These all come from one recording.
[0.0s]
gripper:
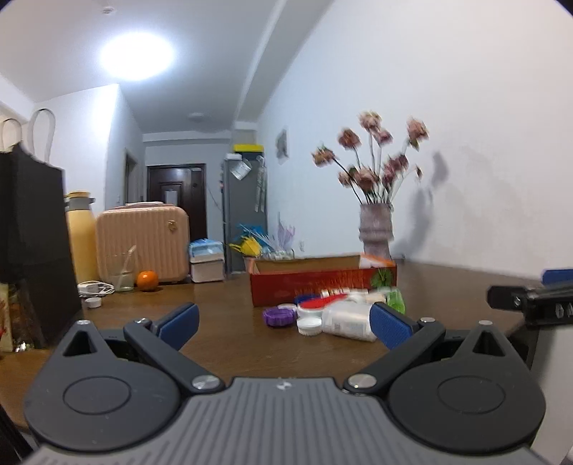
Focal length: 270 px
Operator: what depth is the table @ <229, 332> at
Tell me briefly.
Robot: 40.4 centimetres, roughly.
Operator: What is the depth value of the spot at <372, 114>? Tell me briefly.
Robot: Around 83.0 centimetres.
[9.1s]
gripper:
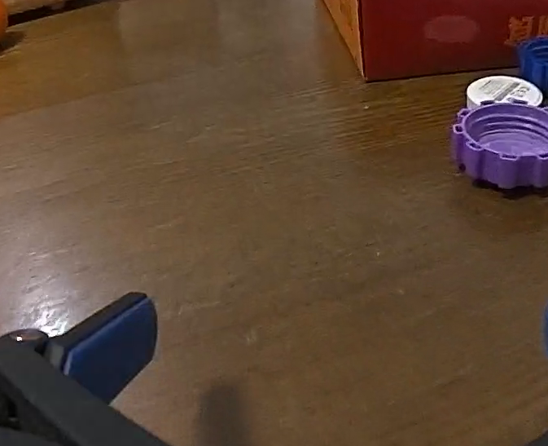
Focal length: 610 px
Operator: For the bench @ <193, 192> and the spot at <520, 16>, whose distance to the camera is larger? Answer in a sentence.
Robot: My answer is the spot at <520, 16>.
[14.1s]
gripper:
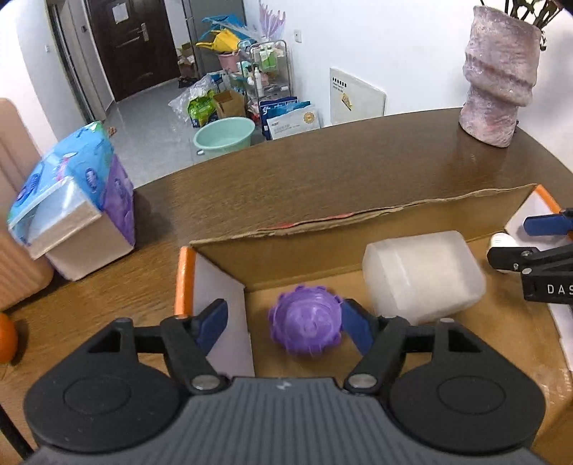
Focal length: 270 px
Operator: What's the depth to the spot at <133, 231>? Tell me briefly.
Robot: Looks like 27.2 centimetres.
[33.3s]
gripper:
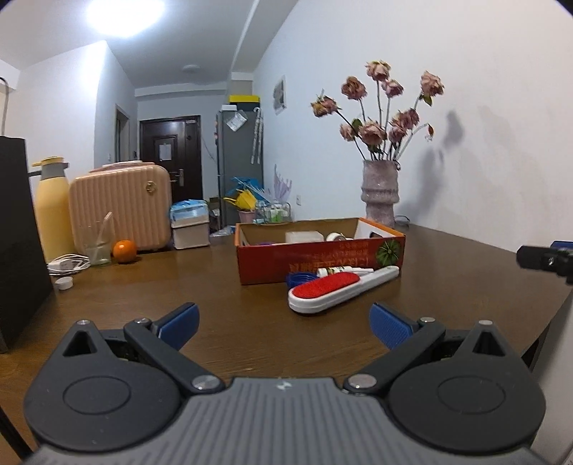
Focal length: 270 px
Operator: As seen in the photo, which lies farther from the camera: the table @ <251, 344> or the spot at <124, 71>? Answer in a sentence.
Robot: The farther one is the spot at <124, 71>.
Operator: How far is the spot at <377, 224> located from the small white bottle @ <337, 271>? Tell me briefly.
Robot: About 23.0 centimetres.
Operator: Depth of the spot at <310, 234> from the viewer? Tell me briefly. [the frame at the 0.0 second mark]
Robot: Estimated at 218.9 centimetres.
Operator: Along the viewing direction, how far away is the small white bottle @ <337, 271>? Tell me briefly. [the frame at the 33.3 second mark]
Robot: 44.9 centimetres or so.
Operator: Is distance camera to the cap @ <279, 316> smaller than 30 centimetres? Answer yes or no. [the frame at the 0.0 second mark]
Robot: No.
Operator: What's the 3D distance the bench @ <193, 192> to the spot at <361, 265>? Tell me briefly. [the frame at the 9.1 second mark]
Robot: About 9.0 centimetres apart.
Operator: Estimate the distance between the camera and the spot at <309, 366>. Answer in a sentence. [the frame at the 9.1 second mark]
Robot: It's roughly 18.8 centimetres from the lens.
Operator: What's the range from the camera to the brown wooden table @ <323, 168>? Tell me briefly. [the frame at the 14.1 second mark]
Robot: Around 31.9 centimetres.
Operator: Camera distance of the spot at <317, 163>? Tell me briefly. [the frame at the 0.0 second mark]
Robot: About 84.7 centimetres.
